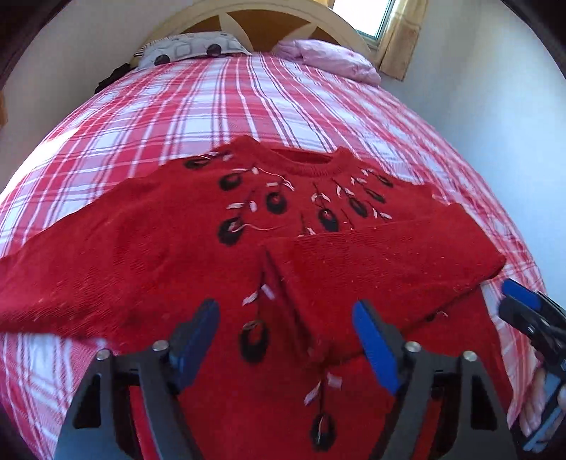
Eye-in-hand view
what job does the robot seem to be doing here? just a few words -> folding or spreading out a garment
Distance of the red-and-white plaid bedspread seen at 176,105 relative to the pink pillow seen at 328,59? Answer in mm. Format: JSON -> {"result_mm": 962}
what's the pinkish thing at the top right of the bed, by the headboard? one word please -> pillow
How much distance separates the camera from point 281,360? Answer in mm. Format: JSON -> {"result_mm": 123}
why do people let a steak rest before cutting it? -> resting it helps the meat hold on to more of its juices when you slice it.
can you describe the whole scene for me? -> a dark red garment with a black and white pattern is spread out on a bed, with part of it folded over. the bed has a red and white plaid cover, a curved headboard and a couple of pillows at the far end. dark gripper fingers reach in from the bottom, and there's a bit of a window with a curtain at the top.
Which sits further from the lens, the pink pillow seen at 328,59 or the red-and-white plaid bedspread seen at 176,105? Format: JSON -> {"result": "pink pillow"}
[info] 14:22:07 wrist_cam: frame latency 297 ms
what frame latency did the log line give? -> 297 ms
